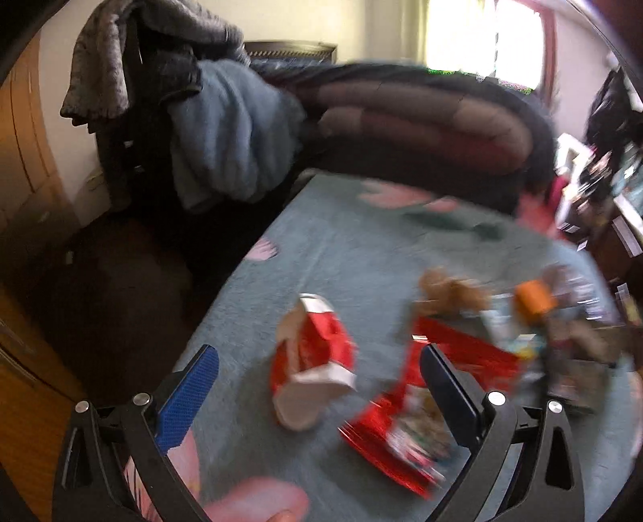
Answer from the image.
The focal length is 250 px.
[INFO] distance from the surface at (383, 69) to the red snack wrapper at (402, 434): 73 centimeters
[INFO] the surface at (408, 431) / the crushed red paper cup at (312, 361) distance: 7 centimeters
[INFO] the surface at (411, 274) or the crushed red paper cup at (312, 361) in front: The crushed red paper cup at (312, 361)
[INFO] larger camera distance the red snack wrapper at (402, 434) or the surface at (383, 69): The surface at (383, 69)
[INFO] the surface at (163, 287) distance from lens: 91 centimeters
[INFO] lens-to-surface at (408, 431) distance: 12 centimeters
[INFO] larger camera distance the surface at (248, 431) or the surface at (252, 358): The surface at (252, 358)
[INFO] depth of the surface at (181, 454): 12 centimeters
